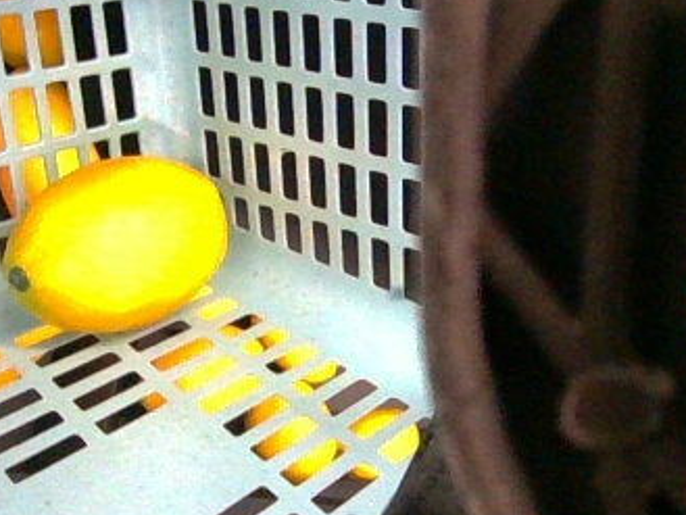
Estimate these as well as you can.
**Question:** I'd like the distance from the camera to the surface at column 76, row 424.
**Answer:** It's about 28.5 cm away.

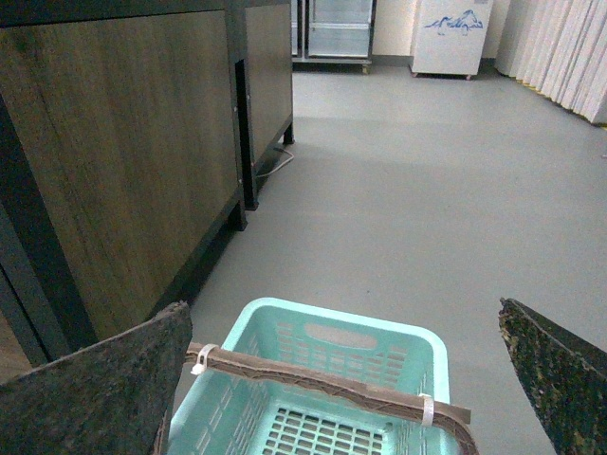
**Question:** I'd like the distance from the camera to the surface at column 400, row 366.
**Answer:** It's about 54.0 cm away.

